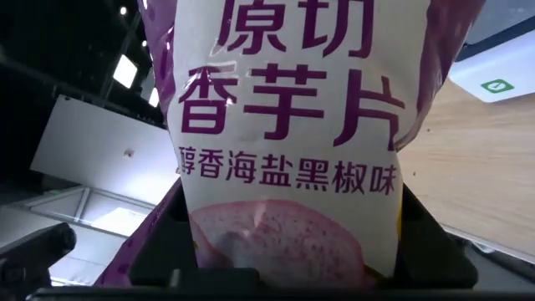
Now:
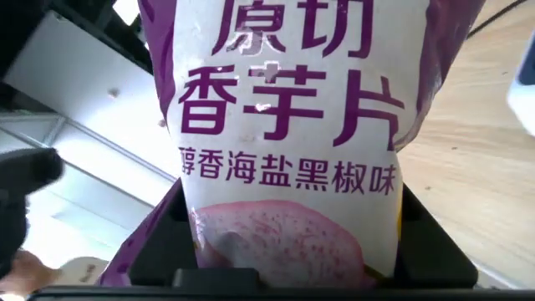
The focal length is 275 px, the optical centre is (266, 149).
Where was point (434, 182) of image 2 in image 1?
[418, 167]
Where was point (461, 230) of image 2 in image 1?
[448, 206]
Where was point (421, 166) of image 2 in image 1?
[405, 154]
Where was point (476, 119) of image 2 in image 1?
[440, 98]
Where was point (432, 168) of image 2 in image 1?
[414, 154]
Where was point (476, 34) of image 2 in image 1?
hidden
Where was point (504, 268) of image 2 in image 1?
[489, 234]
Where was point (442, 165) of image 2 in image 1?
[422, 148]
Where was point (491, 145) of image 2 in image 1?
[457, 119]
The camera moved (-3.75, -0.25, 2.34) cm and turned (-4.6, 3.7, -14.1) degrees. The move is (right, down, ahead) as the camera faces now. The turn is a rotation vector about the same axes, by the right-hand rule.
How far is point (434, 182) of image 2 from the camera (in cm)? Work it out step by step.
Same point in image 1: (418, 167)
Lens distortion: small
Without the rotation = (418, 167) rotated by (4.6, -3.7, 14.1) degrees = (389, 178)
Parallax in x = 389 - 434 = -45 px
Pixels from centre = 389 - 266 = 123 px
Depth = (focal length * move right - pixels from centre * move ahead) / parallax = (275 * (-3.75) - 123 * 2.34) / (-45) = (-1031.25 - 287.82) / (-45) = -1319.07 / (-45) = 29.3 cm
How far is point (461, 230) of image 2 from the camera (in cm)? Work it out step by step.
Same point in image 1: (448, 206)
Lens distortion: small
Without the rotation = (448, 206) rotated by (4.6, -3.7, 14.1) degrees = (405, 220)
Parallax in x = 405 - 461 = -56 px
Pixels from centre = 405 - 266 = 139 px
Depth = (focal length * move right - pixels from centre * move ahead) / parallax = (275 * (-3.75) - 139 * 2.34) / (-56) = (-1031.25 - 325.26) / (-56) = -1356.51 / (-56) = 24.2 cm
